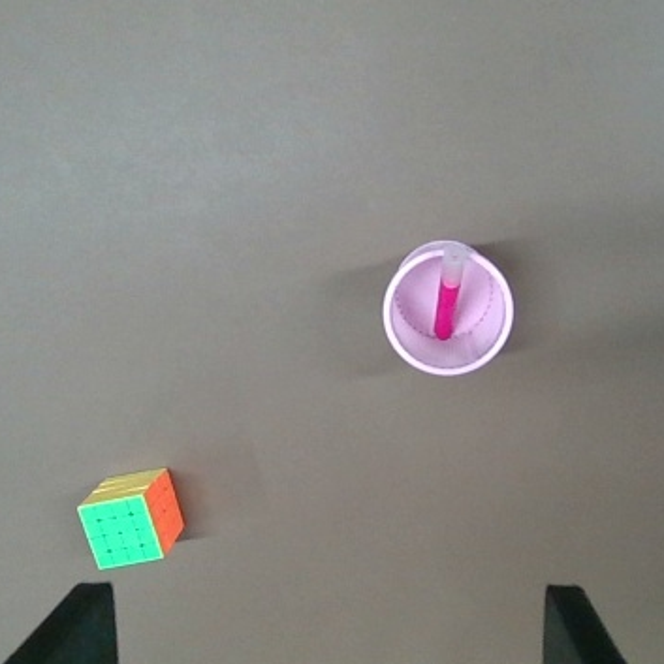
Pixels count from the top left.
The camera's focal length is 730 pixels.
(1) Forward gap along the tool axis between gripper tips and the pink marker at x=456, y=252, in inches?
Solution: ~13.2 inches
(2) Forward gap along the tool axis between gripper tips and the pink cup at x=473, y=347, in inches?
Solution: ~15.8 inches
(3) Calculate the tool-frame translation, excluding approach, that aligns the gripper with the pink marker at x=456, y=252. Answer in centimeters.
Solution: 6.3 centimeters to the right, 10.1 centimeters up
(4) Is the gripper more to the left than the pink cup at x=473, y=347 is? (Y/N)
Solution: Y
